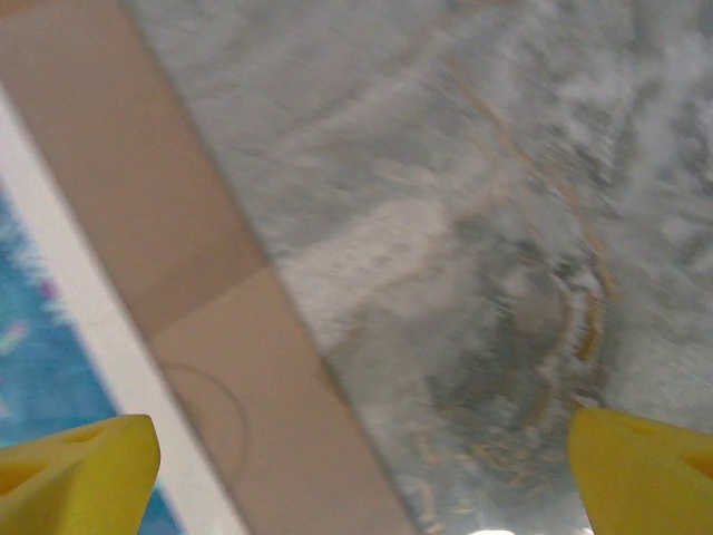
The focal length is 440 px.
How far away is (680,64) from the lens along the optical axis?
0.346ft

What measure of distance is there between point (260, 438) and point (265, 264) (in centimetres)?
5.9

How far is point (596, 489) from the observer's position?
8.5 cm

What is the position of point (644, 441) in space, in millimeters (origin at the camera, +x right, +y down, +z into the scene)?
(49, 30, 73)

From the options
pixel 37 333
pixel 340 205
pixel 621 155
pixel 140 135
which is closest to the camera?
pixel 621 155

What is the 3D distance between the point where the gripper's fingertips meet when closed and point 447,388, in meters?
0.04

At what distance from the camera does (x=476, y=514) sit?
12.7cm

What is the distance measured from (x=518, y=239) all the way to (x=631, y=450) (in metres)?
0.06

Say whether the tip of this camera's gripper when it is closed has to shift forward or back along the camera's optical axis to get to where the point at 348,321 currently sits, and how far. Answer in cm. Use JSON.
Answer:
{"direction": "forward", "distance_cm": 4.3}

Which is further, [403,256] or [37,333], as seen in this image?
[37,333]

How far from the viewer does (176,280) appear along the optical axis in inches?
6.13

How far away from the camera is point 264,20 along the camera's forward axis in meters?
0.14

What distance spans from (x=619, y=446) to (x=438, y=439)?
0.06 meters

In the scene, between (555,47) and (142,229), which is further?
(142,229)

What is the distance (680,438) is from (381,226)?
86 mm

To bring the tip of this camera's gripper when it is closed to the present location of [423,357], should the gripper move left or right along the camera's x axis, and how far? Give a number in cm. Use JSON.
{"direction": "right", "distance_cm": 1.9}

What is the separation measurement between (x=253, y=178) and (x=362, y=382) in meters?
0.07

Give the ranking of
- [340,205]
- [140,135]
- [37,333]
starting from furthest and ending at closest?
[37,333] > [140,135] > [340,205]

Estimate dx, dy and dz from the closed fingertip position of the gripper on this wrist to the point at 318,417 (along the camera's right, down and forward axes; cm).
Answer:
(-1.4, 1.3, 4.7)

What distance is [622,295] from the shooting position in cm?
11.2

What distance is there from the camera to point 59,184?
0.566ft

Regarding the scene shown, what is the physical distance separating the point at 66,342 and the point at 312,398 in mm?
110

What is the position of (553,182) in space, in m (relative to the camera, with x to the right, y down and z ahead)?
(0.052, -0.023, 0.116)

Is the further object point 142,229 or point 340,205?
point 142,229

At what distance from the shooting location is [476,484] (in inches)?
4.98

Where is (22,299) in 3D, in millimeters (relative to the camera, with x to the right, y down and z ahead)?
(-142, 13, 182)

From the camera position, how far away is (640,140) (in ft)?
0.36
